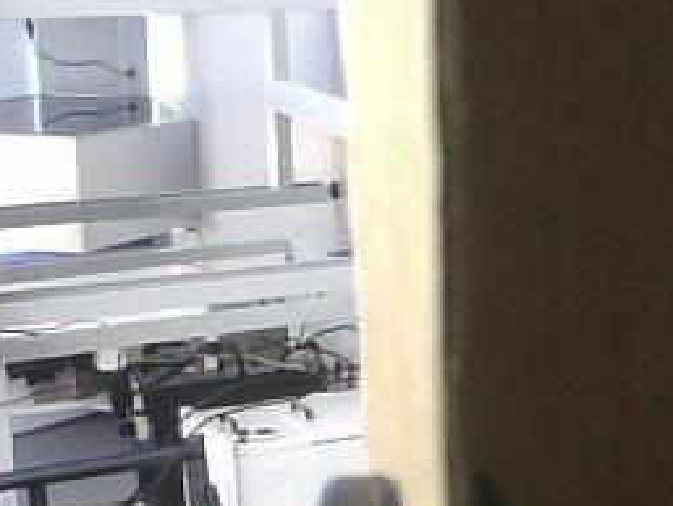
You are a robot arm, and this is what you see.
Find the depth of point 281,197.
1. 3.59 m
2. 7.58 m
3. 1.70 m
1.
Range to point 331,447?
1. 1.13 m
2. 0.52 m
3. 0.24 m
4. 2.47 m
4.
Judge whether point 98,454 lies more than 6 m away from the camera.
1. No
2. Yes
1.
